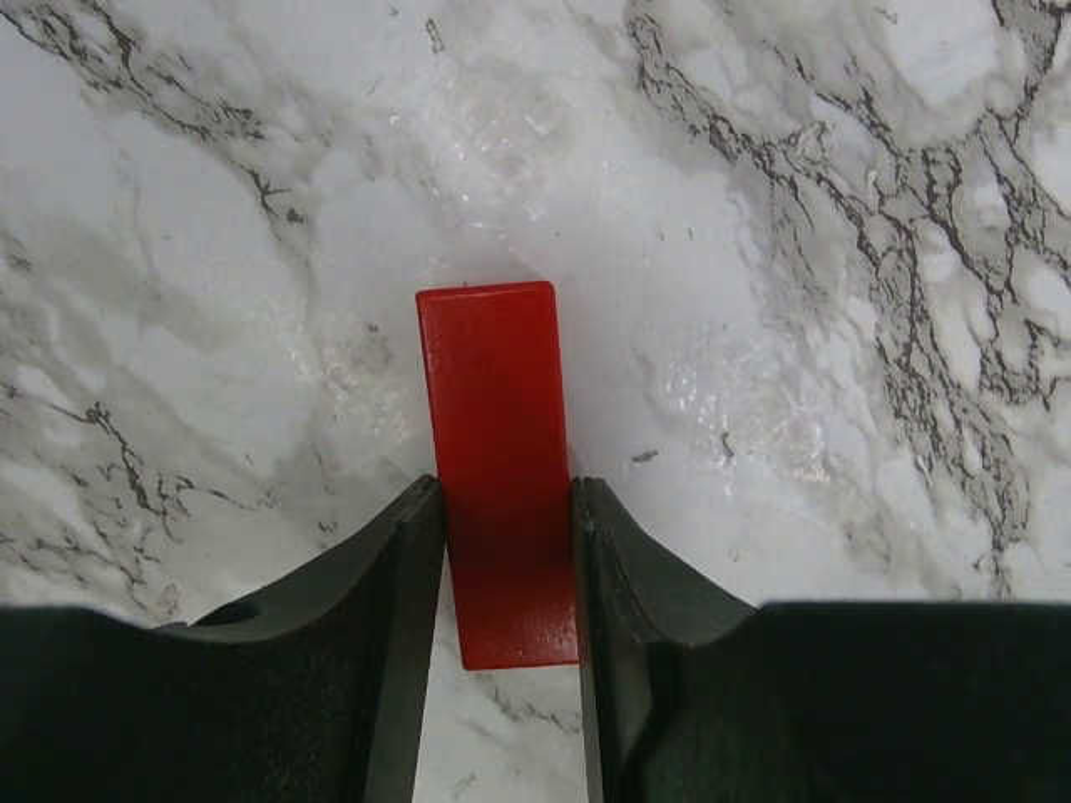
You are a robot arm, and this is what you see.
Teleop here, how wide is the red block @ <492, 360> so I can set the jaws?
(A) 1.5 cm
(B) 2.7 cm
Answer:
(B) 2.7 cm
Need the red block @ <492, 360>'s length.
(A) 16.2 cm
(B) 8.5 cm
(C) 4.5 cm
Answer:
(B) 8.5 cm
